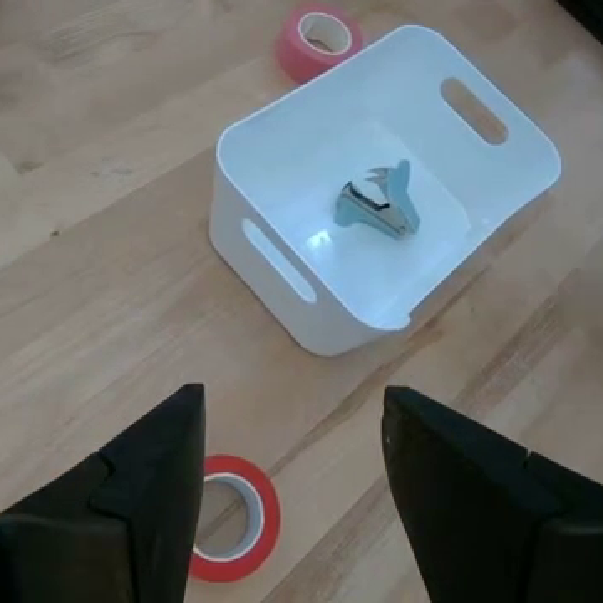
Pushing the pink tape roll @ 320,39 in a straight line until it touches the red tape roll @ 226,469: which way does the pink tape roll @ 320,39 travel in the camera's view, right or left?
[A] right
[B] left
B
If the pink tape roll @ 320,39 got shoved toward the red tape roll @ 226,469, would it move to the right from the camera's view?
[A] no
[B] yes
A
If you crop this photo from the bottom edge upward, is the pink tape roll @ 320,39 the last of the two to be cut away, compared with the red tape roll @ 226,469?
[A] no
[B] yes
B
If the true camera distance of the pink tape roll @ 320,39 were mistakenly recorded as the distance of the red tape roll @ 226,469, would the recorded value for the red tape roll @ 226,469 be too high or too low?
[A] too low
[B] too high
B
